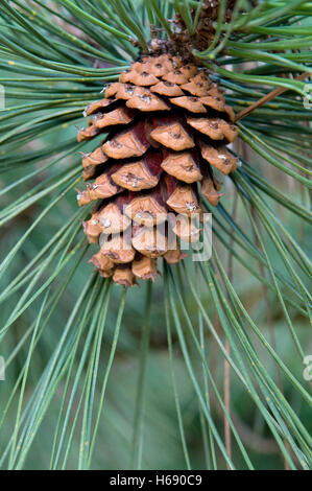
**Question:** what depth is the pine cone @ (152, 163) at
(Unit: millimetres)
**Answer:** 304

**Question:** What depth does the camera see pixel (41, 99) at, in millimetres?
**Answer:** 329

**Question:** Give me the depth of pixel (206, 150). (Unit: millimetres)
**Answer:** 301

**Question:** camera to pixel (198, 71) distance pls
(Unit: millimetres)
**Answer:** 313

